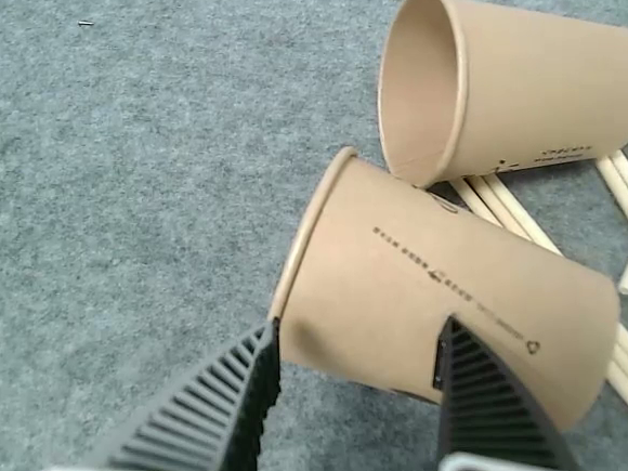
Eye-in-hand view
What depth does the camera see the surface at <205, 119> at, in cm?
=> 24.0 centimeters.
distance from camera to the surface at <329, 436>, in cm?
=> 16.1 centimeters.
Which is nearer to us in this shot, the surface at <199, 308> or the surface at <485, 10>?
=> The surface at <485, 10>.
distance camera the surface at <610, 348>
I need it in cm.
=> 12.2 centimeters.
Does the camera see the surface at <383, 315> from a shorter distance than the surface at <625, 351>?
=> Yes.
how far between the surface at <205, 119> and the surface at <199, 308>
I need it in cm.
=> 9.9 centimeters.
